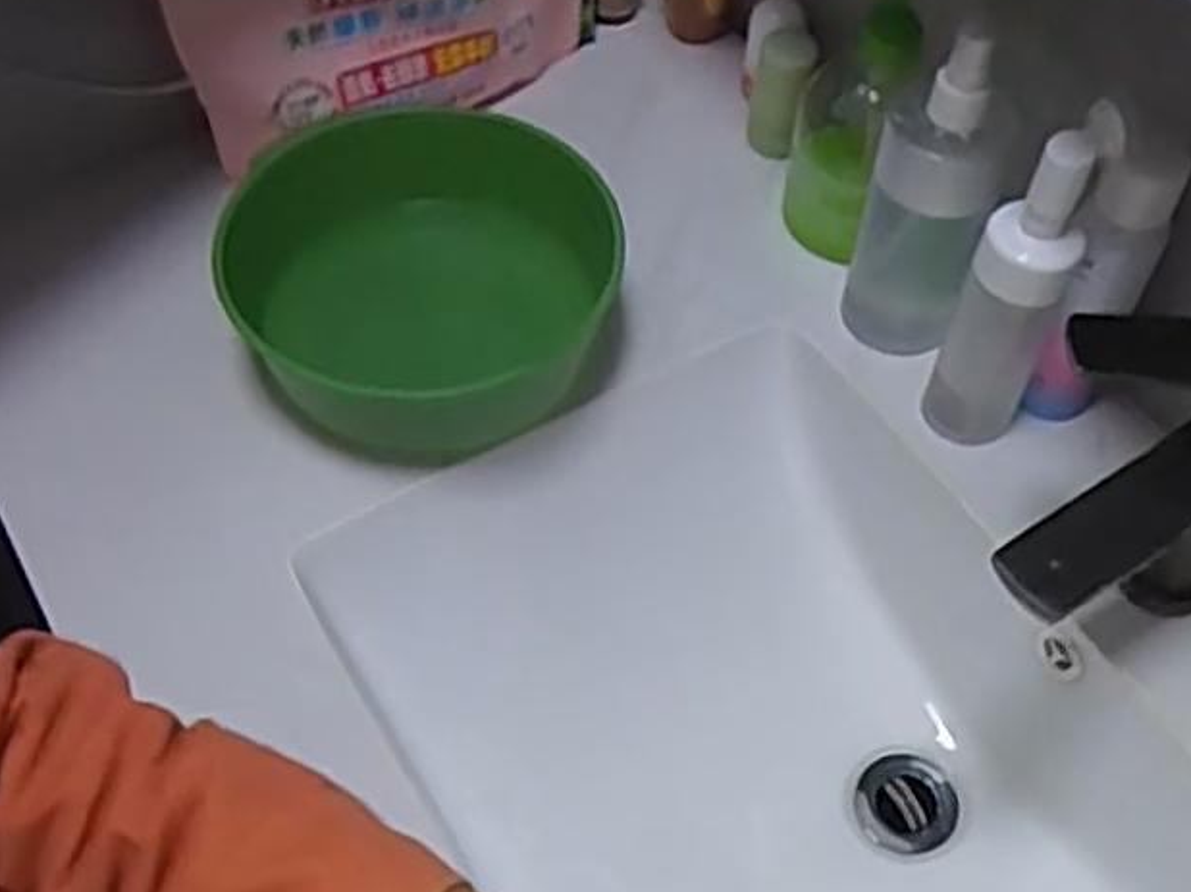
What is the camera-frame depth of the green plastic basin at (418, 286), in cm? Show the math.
Edge pixels: (210, 271), (624, 271)
Physical span parallel to the image plane ≈ 21.9 cm
Span in the image = 624 - 210 = 414 px
Focal length ≈ 1250 px
Distance = focal length × physical span / span in the image = 1250 × 21.9 / 414 = 66.1 cm
